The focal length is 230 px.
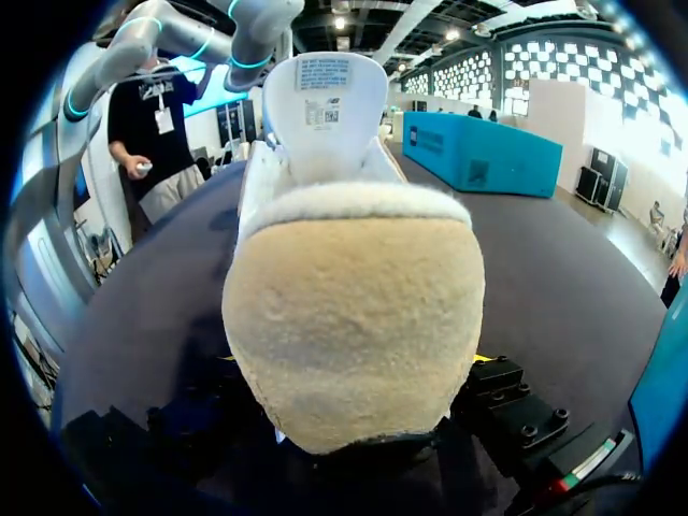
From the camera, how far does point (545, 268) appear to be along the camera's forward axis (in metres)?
0.193

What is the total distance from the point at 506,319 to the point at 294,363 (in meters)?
0.168

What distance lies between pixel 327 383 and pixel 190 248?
0.306m

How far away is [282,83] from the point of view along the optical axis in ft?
0.324

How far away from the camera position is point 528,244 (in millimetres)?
232

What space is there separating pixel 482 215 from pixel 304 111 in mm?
277

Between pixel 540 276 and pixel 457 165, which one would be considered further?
pixel 457 165

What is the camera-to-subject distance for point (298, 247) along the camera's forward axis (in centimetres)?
4.2

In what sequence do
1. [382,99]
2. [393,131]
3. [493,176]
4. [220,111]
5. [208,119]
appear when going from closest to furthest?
[382,99] < [493,176] < [393,131] < [208,119] < [220,111]

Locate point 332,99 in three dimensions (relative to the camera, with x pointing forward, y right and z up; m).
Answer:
(0.117, -0.017, 0.106)

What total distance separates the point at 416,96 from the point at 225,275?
6292 millimetres

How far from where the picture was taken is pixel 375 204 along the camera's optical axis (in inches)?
1.71

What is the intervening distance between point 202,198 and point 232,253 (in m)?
0.327

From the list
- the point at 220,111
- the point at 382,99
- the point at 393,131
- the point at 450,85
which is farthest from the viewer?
the point at 450,85

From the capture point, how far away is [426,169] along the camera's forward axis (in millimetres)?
485

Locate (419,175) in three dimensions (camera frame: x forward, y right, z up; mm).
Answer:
(440, 128, 187)

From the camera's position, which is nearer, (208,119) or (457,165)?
(457,165)

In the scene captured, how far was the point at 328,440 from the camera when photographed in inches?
2.00

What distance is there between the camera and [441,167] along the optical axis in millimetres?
413

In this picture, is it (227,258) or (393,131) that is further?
(393,131)

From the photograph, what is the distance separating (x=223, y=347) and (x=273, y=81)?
183 mm

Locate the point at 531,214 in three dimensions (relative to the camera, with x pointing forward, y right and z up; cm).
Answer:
(30.6, 30.2, 8.8)

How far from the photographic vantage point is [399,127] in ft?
6.800
